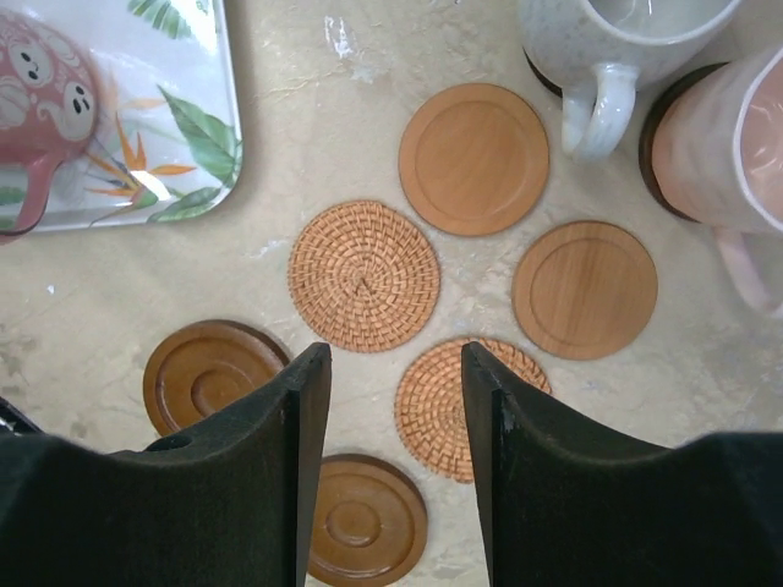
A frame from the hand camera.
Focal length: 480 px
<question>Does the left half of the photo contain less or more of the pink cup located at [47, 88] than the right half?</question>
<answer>More</answer>
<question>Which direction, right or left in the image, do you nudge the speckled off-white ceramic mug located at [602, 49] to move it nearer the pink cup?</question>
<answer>Left</answer>
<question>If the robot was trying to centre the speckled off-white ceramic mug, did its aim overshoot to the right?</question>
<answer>No</answer>
